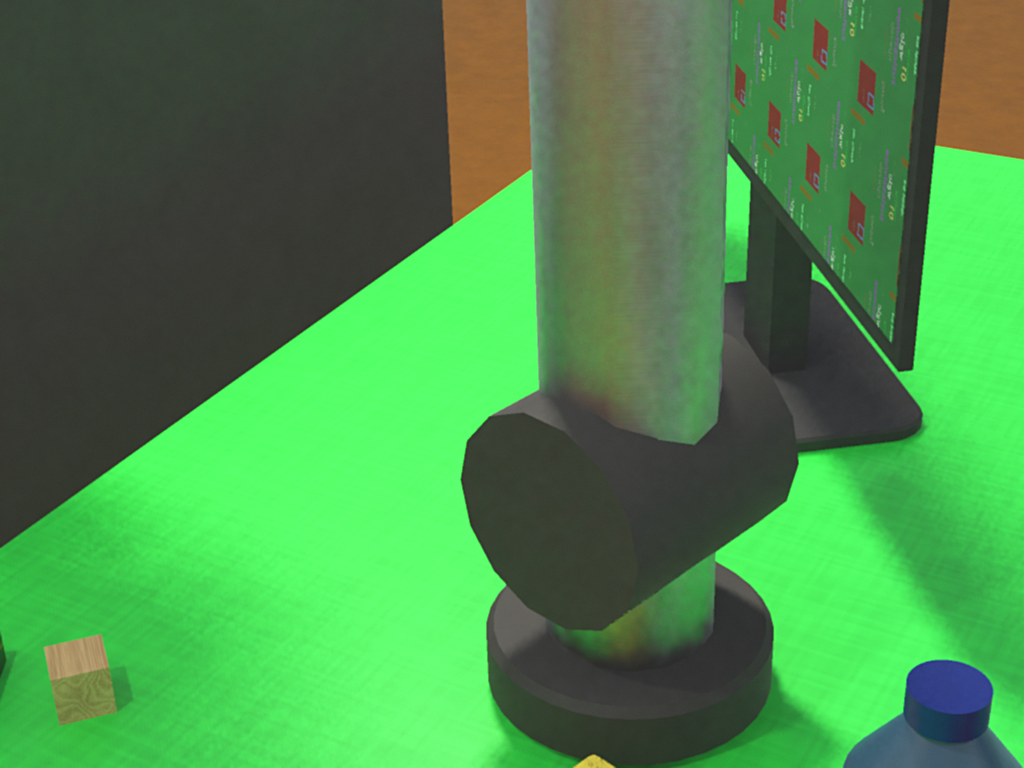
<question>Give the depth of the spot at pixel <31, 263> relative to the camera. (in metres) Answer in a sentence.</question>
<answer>From where the picture was taken, the spot at pixel <31, 263> is about 1.227 metres away.</answer>
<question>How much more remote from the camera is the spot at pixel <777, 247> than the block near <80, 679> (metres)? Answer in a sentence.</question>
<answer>From the viewpoint, the spot at pixel <777, 247> is farther than the block near <80, 679> by approximately 0.231 metres.</answer>
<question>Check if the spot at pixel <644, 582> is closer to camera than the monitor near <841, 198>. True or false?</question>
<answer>true</answer>
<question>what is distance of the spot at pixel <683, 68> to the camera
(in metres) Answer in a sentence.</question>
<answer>Seen from the camera, the spot at pixel <683, 68> lies at a depth of 0.657 metres.</answer>
